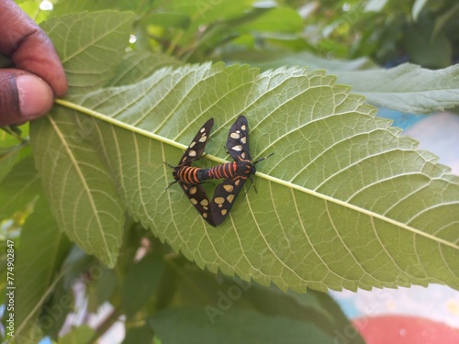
* **the moth seen at <233, 171>–the mating pair of moths seen at <218, 172> distance (inches):** 0.3
* **distant one of the moth seen at <233, 171>, the green leaf seen at <78, 184>:** green leaf
* **measured depth of the mating pair of moths seen at <218, 172> (inches):** 8.6
